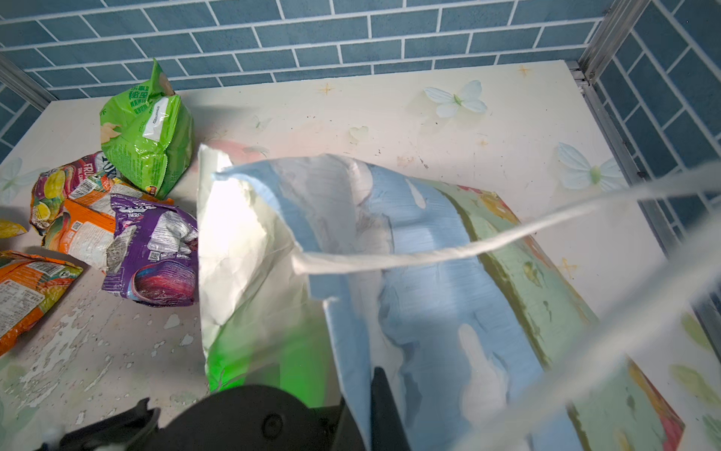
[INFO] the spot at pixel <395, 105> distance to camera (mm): 478
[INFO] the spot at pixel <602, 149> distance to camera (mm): 393
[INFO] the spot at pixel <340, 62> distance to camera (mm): 524
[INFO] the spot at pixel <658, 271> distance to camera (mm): 298
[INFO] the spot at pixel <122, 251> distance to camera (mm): 332
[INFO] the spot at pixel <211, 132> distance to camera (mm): 492
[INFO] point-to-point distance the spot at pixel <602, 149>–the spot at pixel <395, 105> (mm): 339
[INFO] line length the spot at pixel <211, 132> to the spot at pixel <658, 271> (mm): 709
